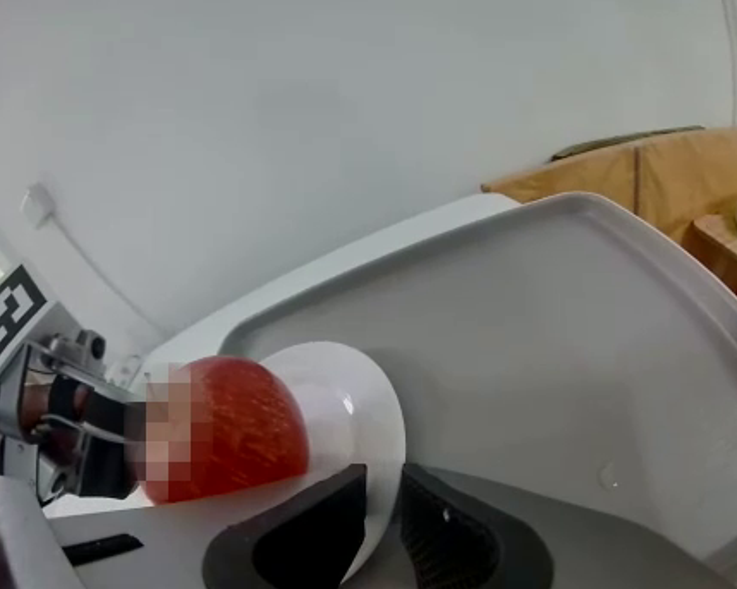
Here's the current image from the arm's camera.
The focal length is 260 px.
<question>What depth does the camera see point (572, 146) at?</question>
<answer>~44.3 cm</answer>
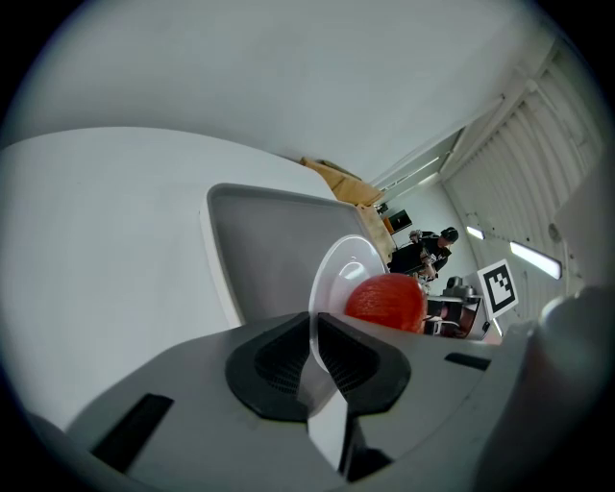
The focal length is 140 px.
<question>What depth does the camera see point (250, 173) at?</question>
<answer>~22.5 cm</answer>
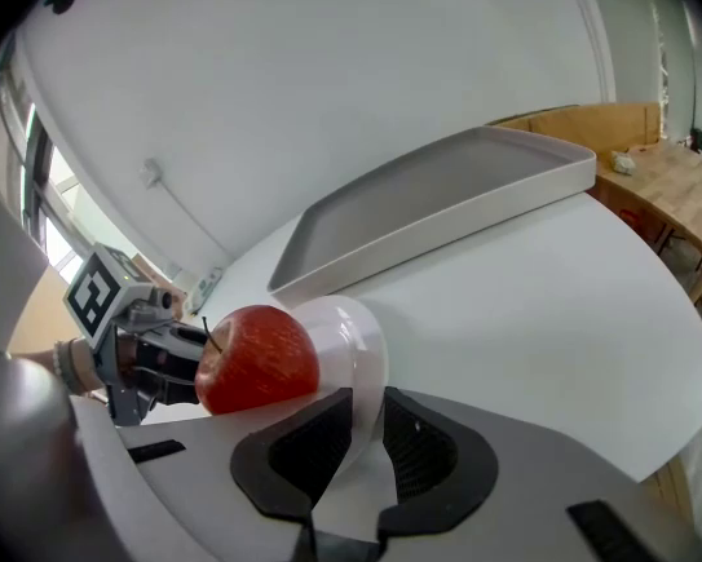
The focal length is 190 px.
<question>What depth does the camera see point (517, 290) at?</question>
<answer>~10.1 cm</answer>
